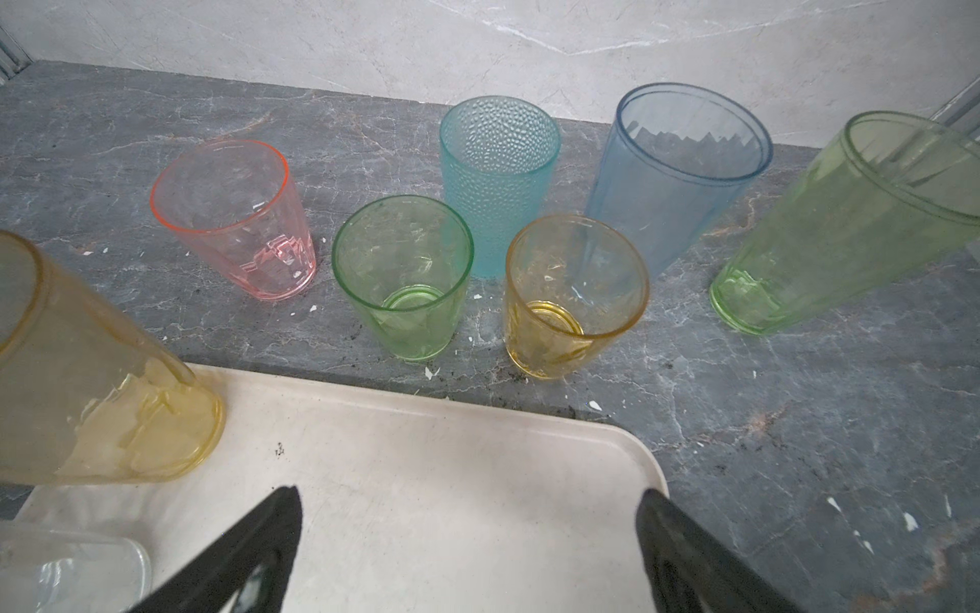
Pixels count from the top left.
**Question:** Where do I need to move, side to side and up and down, to be pointing at the tall green tumbler seen at (879, 209)? Answer in centimetres.
**Answer:** Right 21.2 centimeters, up 5.0 centimeters

**Question:** What's the lateral misalignment of the pale blue tumbler seen at (658, 190) relative to the jaws? Answer in centimetres.
**Answer:** Right 9.8 centimeters

**Question:** Tell the distance of the fingers tips to the tray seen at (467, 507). Answer in centimetres.
**Answer:** 13.9 centimeters

**Question:** In the eye-in-hand camera, how far vertically is the pale blue tumbler seen at (658, 190) from the gripper's approach line? Answer in centimetres.
**Answer:** Up 5.8 centimeters

